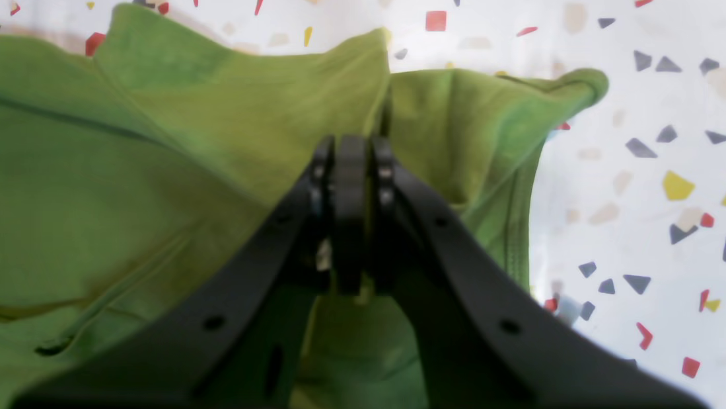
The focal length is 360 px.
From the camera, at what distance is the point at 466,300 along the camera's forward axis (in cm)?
6.3

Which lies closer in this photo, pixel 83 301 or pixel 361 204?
pixel 361 204

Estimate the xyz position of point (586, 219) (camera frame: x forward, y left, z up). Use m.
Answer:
(0.158, -0.097, -0.006)

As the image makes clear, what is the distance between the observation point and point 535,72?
0.512ft

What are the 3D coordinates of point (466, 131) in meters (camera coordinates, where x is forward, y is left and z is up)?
(0.133, -0.038, 0.027)

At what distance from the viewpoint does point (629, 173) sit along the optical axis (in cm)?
15.4

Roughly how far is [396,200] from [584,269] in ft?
0.372

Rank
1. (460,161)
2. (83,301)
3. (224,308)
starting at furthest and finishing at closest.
(83,301)
(460,161)
(224,308)

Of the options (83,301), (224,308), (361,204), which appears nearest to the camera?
(224,308)

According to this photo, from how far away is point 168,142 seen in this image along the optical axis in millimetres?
147

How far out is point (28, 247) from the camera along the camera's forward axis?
16.3 cm

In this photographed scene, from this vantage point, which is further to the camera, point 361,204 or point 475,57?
point 475,57

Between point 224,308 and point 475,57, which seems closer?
point 224,308

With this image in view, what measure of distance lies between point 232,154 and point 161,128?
0.031 meters

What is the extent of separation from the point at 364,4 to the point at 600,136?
0.119 meters

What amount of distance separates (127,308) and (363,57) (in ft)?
0.491

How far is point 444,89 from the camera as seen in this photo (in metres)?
0.139

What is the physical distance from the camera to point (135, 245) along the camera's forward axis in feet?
0.522

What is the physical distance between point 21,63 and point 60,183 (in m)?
0.051

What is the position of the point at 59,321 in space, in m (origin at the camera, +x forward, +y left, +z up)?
(0.162, 0.137, -0.053)

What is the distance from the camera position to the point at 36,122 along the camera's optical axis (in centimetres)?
15.4

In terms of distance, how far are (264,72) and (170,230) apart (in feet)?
0.262

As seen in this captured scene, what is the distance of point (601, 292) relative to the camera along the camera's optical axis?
0.523 feet
